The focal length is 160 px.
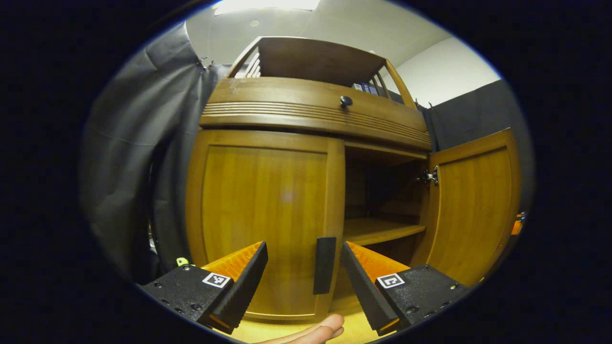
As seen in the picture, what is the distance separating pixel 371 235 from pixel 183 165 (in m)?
0.757

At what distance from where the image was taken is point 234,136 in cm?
22.1

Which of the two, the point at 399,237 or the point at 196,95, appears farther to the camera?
the point at 196,95

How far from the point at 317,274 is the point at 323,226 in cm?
8.9

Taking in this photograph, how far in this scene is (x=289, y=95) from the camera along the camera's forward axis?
255 millimetres

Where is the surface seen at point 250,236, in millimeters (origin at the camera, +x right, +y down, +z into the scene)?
(-81, 106, 201)

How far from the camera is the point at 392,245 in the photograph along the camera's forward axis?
0.417m

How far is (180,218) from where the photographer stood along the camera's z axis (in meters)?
0.483

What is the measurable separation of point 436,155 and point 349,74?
1.893 ft

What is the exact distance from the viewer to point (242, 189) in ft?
0.693

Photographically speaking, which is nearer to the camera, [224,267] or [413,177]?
[224,267]

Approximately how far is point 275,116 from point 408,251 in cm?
53.8

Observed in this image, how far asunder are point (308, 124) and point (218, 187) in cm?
18.4

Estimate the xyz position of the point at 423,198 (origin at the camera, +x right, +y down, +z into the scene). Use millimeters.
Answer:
(322, 77, 320)

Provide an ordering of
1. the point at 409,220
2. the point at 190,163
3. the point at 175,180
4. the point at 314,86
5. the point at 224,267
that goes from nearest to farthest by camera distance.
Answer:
the point at 224,267 → the point at 190,163 → the point at 314,86 → the point at 409,220 → the point at 175,180

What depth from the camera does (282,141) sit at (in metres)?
0.235

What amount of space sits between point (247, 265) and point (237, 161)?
171mm

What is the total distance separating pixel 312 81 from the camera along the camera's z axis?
10.94 inches

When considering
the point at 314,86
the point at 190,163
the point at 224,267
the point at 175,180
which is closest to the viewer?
the point at 224,267

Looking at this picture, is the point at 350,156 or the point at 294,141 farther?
the point at 350,156

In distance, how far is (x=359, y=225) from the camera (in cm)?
42.5

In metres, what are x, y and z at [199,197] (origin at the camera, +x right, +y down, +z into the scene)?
(-0.162, 0.040, 0.191)

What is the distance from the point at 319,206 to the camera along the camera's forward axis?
0.753 feet
